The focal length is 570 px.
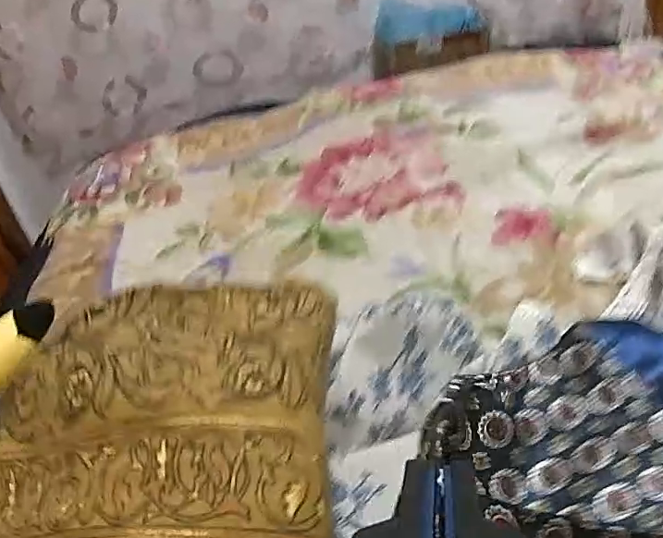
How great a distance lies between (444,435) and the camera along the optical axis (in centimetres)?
20.6

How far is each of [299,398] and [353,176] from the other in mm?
775

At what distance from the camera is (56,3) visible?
1513 mm

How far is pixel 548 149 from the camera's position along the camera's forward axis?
87.5cm

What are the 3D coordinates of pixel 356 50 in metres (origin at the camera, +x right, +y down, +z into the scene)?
(0.059, -0.718, 1.770)

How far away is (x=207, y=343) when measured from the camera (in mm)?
197

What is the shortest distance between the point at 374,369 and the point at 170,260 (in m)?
0.445

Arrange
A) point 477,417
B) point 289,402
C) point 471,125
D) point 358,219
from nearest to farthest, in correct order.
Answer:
point 289,402 → point 477,417 → point 358,219 → point 471,125

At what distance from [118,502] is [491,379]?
0.152m

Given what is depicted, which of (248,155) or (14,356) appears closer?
(14,356)

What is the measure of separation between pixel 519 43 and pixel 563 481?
1879mm

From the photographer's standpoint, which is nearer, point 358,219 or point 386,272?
point 386,272

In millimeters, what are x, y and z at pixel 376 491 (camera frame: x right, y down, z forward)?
(16, 86, 209)

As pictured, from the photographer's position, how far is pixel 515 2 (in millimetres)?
1682

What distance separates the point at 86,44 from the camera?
161.8 centimetres

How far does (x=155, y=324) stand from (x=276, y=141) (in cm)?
91.8

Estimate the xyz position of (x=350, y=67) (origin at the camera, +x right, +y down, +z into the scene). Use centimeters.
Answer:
(4.4, -66.7, 179.7)

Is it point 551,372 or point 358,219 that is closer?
point 551,372

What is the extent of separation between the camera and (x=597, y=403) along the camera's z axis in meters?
0.200

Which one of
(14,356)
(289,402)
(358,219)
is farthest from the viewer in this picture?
(358,219)

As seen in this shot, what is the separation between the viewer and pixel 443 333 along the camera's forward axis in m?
0.531

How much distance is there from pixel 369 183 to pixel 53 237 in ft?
1.942

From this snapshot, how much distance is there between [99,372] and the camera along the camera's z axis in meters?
0.191
